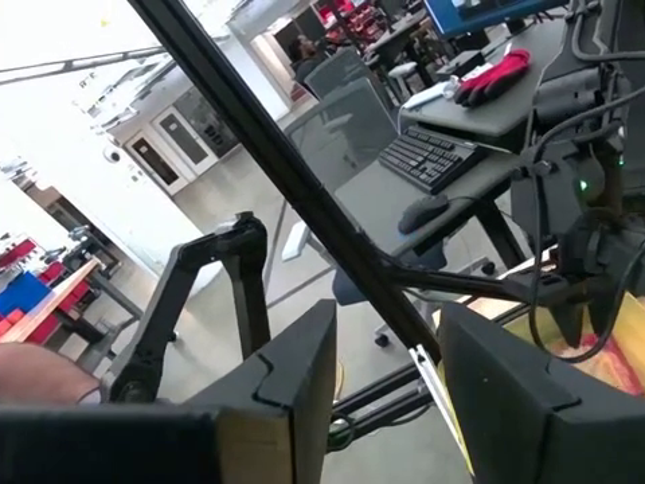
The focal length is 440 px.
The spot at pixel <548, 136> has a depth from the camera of 0.36 meters.
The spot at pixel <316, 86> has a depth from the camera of 3.13 meters.
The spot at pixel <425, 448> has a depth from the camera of 1.63 meters.
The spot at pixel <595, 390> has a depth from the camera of 0.06 meters.
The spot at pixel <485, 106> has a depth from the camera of 0.99 meters.
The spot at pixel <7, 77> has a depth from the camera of 3.98 meters.
